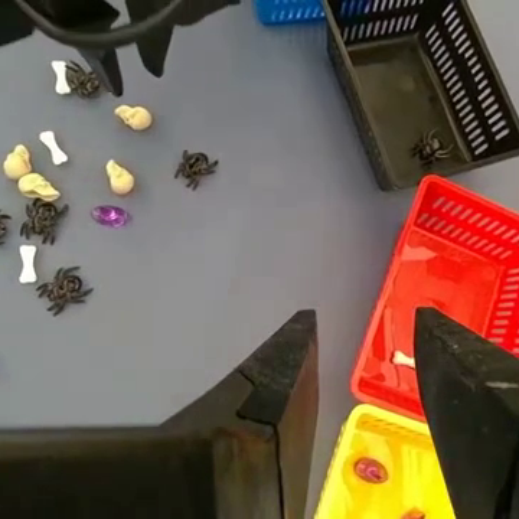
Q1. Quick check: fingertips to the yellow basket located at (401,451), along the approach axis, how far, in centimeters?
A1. Something like 15.8 centimeters.

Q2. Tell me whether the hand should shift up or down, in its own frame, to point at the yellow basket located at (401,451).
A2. Go down.

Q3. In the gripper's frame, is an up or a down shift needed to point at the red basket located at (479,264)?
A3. It's down in the gripper's frame.

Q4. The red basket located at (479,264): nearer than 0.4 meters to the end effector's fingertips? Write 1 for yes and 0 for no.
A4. 1

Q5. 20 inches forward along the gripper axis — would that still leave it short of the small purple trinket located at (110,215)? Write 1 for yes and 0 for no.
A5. 0

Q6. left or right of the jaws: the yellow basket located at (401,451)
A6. Going by the photo, right.

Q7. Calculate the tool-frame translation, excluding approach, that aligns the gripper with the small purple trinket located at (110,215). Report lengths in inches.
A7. You'd move 6.0 inches left and 1.1 inches down.

